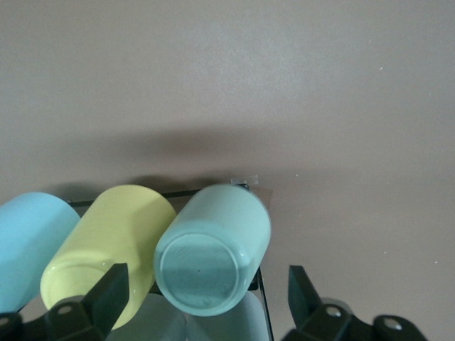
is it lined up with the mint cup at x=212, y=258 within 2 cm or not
Yes
